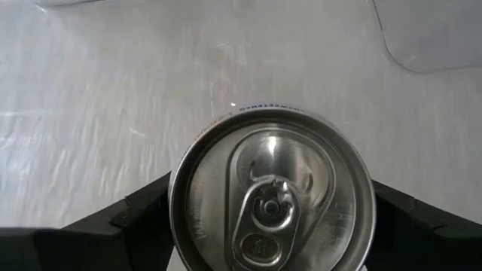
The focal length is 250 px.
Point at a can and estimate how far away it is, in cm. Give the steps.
Location: (272, 194)
Edge pixels: (169, 187), (372, 187)
Apparent span = 372 - 169 = 203 px
Real span ≈ 5.9 cm
Distance = focal length * real span / apparent span = 250 * 5.9 / 203 = 7.3 cm
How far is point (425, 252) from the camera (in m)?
0.06
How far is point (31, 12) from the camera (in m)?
0.20
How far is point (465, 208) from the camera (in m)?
0.19
